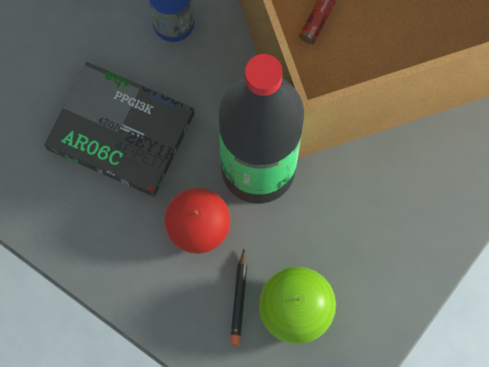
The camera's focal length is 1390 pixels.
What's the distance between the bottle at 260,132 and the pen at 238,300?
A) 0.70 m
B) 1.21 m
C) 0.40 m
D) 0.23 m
D
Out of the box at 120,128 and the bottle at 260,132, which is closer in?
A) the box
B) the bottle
B
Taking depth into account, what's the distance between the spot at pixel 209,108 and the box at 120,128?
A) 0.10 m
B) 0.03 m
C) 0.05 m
A
